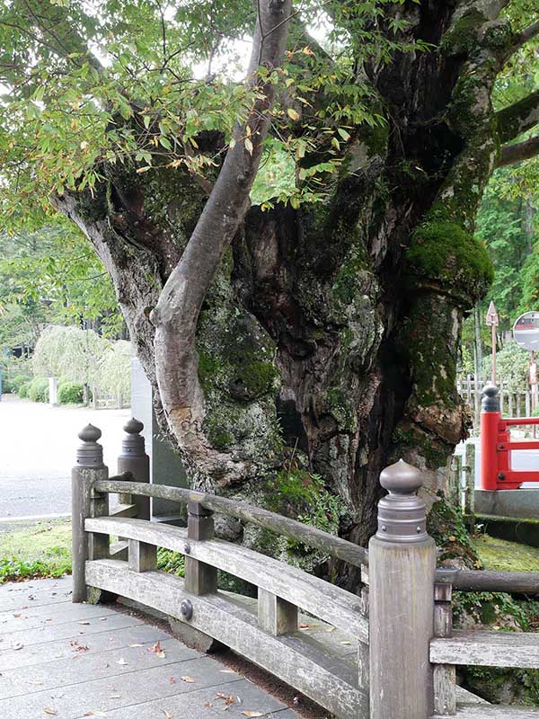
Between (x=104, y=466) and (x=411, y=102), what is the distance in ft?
14.4

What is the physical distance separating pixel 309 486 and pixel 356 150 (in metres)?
2.83

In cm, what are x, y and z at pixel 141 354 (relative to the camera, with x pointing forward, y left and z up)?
(584, 104, 4)

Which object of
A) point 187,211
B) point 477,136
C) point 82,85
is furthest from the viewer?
point 477,136

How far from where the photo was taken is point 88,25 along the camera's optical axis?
20.2 ft

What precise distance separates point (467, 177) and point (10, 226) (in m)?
4.33

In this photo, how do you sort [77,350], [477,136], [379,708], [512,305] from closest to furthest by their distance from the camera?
1. [379,708]
2. [477,136]
3. [512,305]
4. [77,350]

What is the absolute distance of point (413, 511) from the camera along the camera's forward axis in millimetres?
2785

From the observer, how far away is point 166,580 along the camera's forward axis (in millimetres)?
4723

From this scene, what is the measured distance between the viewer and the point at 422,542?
276 centimetres

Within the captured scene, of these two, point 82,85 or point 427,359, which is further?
point 427,359

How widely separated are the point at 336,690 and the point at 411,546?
952mm

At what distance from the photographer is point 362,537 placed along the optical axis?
20.7 ft

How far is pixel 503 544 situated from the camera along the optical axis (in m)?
9.10

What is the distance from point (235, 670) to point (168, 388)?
189 cm

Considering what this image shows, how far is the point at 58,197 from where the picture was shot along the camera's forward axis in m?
5.91

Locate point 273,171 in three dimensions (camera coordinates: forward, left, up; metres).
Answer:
(5.65, -0.03, 1.48)

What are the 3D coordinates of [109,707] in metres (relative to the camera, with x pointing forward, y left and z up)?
(3.57, 0.80, -1.73)

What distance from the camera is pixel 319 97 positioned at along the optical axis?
19.7 ft

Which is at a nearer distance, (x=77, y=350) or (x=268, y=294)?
(x=268, y=294)

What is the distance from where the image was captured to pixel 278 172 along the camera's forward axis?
6.54 m

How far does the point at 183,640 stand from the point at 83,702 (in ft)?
3.05
